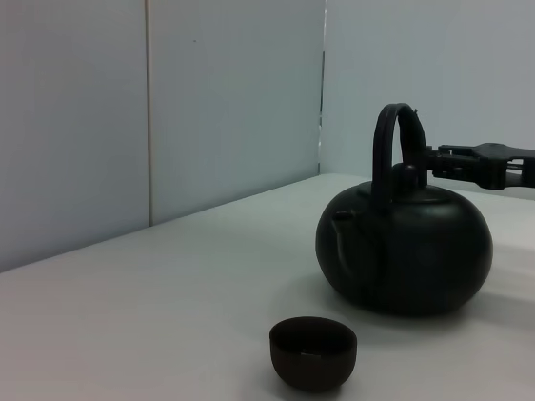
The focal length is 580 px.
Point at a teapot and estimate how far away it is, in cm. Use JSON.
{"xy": [403, 249], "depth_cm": 40.1}
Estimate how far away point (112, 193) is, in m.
0.611
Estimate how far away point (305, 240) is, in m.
0.615
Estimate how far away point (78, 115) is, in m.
0.561
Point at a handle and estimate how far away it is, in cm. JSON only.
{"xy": [388, 134], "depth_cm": 42.1}
